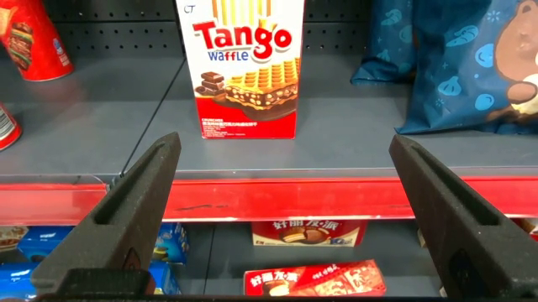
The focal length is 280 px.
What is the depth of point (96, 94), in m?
0.384
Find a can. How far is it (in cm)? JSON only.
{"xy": [29, 33], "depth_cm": 38.4}
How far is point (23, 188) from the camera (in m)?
0.250
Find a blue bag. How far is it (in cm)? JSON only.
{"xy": [389, 59], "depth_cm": 38.4}
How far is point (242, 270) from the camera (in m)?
0.620
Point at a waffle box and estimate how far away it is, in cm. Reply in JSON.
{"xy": [241, 33], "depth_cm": 23.9}
